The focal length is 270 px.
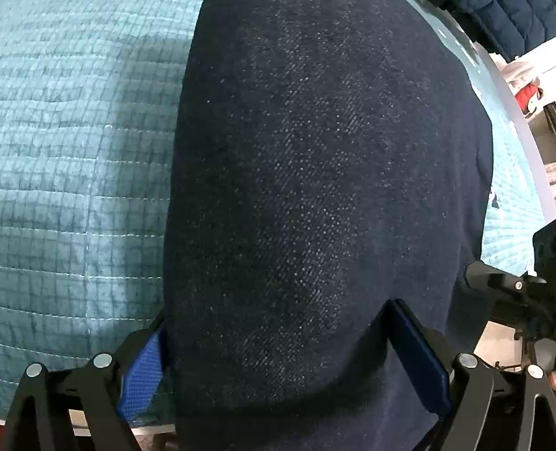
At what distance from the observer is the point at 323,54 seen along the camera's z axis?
0.086 metres

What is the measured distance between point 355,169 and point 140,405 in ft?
0.357

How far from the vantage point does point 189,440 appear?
79 millimetres

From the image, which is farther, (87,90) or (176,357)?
(87,90)

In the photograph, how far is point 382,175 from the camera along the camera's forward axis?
10.3 cm

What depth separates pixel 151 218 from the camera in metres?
0.120

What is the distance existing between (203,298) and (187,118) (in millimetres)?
58

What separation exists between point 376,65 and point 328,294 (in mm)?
98

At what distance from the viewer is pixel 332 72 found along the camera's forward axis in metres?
0.088

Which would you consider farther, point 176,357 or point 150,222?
point 150,222

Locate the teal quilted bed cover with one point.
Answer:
(44,158)

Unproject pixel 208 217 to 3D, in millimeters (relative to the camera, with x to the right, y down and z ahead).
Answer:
(-21, -2, 81)

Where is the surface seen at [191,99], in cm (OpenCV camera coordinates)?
(-2.9, -4.2, 8.1)

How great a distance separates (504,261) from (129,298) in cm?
50.4

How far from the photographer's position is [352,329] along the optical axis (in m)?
0.096

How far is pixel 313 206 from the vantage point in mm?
86

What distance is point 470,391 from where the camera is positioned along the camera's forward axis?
0.051 m

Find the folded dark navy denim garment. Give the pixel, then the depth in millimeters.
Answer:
[320, 193], 87 millimeters
